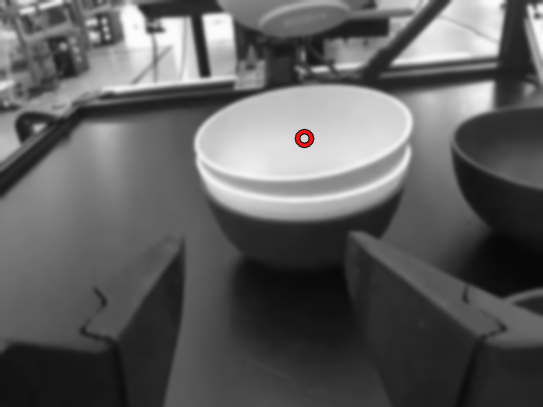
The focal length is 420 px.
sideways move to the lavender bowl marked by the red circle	0.051 m to the right.
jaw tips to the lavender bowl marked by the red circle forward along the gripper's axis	0.240 m.
